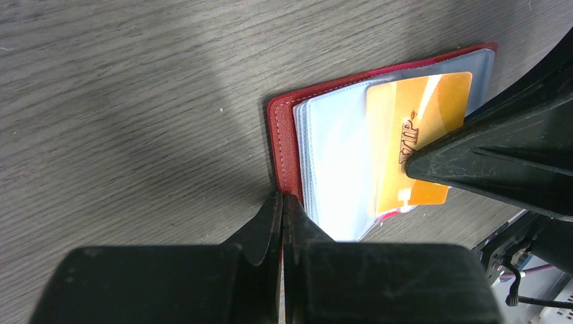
Prompt: Check: point <307, 46> nearer than 6.1 centimetres to camera? (Y/N)
Response: N

Prompt: Which is nearest the camera out of point <100, 52> and the orange credit card at <412, 135>?
Response: Point <100, 52>

Prompt: Compared with point <36, 177>, is point <534, 119> farther from the camera? (Y/N)
Response: Y

Prompt: i need the depth for point <544, 127>
Roughly is fine. Spell it out.
Response: Thirteen centimetres

